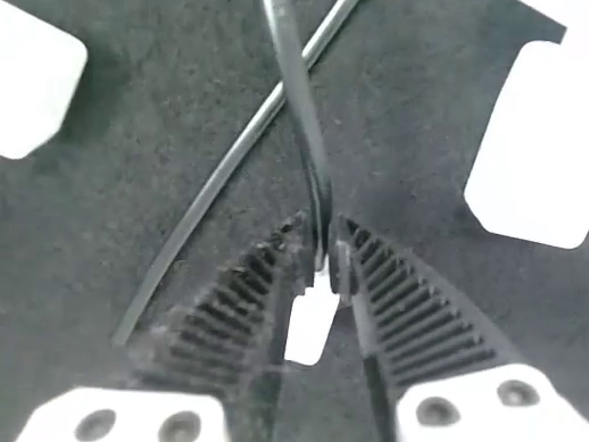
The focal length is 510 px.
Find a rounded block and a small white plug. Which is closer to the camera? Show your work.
Rounded block: pixel (557, 158), depth ≈ 14.5 cm
Small white plug: pixel (309, 326), depth ≈ 16.9 cm
Comparison: 14.5 < 16.9
Answer: rounded block
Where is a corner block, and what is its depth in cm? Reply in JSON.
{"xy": [34, 80], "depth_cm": 13.1}
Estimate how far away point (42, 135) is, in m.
0.139
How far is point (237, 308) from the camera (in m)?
0.096
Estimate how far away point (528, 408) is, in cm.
7.5
